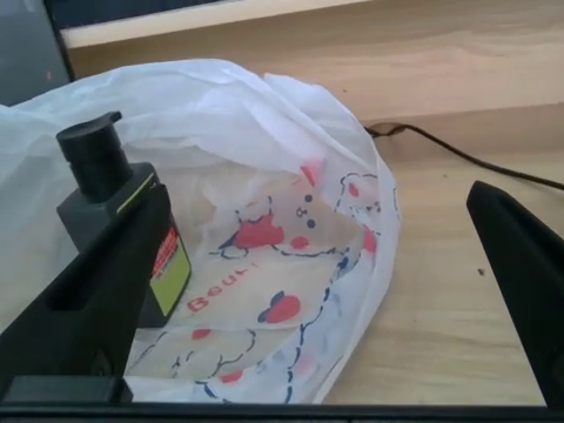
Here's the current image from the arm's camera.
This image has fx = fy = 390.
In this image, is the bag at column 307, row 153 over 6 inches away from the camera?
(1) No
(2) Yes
2
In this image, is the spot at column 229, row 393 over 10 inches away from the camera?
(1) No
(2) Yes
1
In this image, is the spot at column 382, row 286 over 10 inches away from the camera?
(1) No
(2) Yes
1
